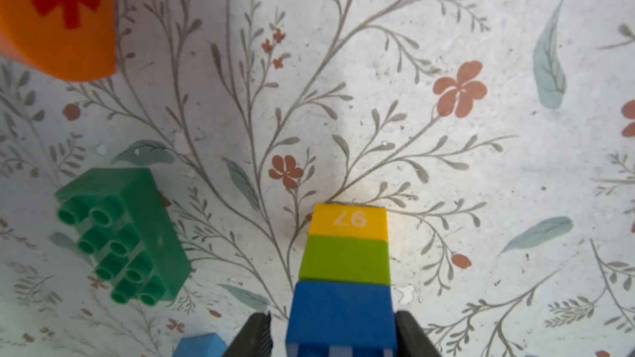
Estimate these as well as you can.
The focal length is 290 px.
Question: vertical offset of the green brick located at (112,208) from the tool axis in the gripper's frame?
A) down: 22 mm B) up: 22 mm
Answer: B

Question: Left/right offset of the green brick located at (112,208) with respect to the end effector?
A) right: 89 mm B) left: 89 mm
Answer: B

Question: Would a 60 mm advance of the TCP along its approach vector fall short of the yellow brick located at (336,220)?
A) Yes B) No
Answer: B

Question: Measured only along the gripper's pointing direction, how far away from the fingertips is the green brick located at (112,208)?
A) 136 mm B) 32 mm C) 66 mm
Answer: B

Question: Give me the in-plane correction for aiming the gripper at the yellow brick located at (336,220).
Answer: Left: 1 mm, up: 18 mm

